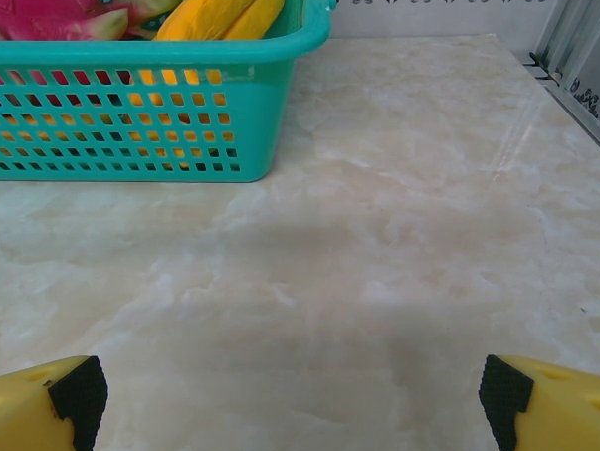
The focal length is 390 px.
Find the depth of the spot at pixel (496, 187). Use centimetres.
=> 26 cm
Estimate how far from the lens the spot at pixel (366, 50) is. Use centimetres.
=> 40 cm
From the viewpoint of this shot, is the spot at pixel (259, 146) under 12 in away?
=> Yes
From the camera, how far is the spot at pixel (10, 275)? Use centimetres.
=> 21 cm
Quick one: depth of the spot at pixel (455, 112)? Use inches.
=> 13 in
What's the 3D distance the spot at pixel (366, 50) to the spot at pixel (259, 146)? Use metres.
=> 0.24 m
